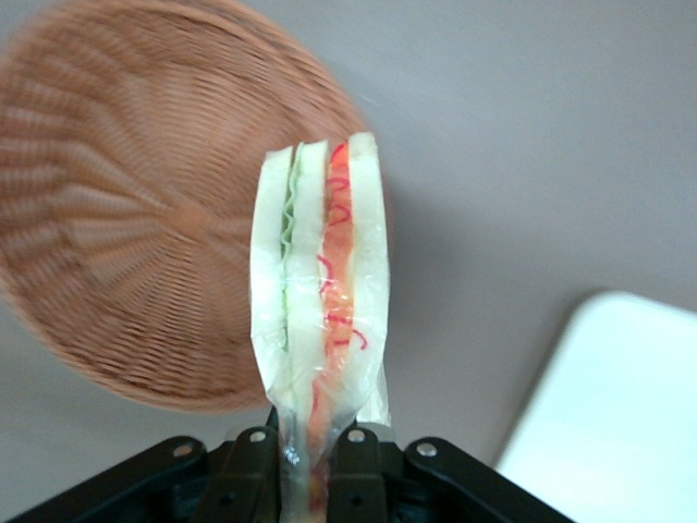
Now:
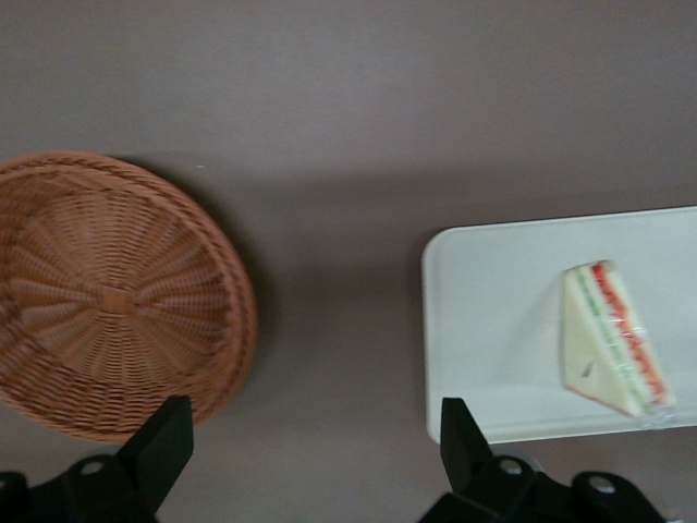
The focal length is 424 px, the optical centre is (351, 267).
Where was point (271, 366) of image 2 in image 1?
hidden
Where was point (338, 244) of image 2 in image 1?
[484, 258]
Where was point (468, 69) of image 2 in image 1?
out of view
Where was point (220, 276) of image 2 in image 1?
hidden
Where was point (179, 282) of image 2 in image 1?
hidden
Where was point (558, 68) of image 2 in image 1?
out of view
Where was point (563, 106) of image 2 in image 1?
out of view
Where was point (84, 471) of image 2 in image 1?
on the gripper
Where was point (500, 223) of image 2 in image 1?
[684, 310]
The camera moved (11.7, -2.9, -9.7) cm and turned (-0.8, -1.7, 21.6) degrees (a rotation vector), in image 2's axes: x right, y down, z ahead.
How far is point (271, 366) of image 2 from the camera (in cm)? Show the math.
Same point in image 1: hidden, so can't triangulate
Estimated depth ~ 46.9 cm
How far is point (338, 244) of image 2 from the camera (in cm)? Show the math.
Same point in image 1: (484, 258)
Lens distortion: small
Without the rotation = (484, 258) rotated by (0.8, 1.7, -21.6) degrees = (484, 201)
Disparity in x = 484 - 338 = 146 px
Pixels from centre = 484 - 351 = 133 px
Depth = (focal length * move right - pixels from centre * move ahead) / disparity = (424 * 11.7 - 133 * (-9.7)) / 146 = (4960.8 - (-1290.1)) / 146 = 6250.9 / 146 = 42.8 cm
